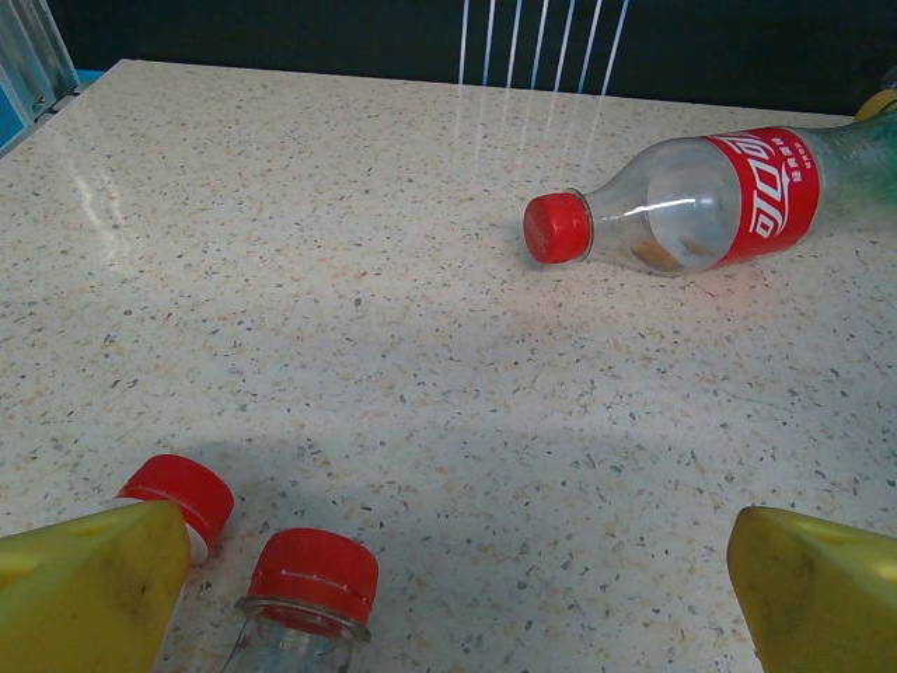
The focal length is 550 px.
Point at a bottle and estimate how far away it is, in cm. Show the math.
Pixel: (698, 204)
Endpoints: (705, 137), (721, 263)
Apparent span = √((721 - 705)² + (263 - 137)²) = 127 px
Actual span ≈ 5.7 cm
Distance from the camera = focal length × actual span / apparent span = 550 × 5.7 / 127 = 24.7 cm
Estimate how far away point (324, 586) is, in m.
0.134
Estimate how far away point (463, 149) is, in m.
0.346
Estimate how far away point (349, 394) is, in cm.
21.2
